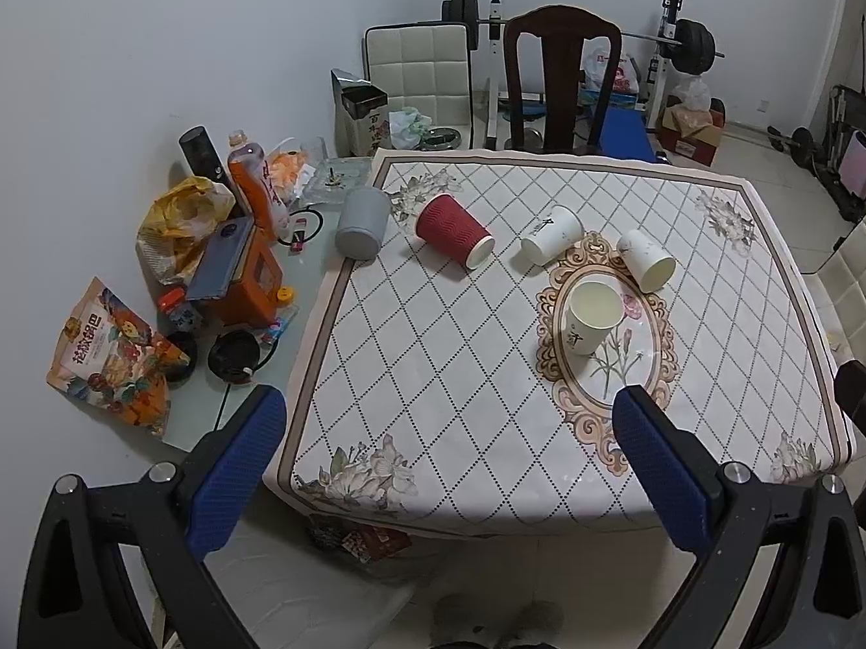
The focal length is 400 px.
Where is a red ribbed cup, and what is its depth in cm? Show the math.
Location: (445, 225)
Edge pixels: (425, 207), (483, 261)
Apparent size = √((483 − 425)² + (261 − 207)²) = 79 px
Actual size ≈ 12.3 cm
Distance from the camera = focal length × actual size / apparent size = 400 × 12.3 / 79 = 62.3 cm
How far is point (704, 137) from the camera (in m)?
1.869
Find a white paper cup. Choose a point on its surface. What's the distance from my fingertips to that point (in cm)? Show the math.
Where the fingertips would meet: pixel (445, 375), depth ≈ 13.1 cm
White paper cup: pixel (560, 231), depth ≈ 59.5 cm
Forward = object depth − fingertip depth = 59.5 − 13.1 = 46.4 cm
Right of the fingertips ≈ 17.6 cm
Down from the fingertips ≈ -9.7 cm
Distance = √(forward² + right² + down²) = √(46.4² + 17.6² + (-9.7)²) = 50.6 cm
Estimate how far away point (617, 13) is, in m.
1.839
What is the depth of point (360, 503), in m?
0.415
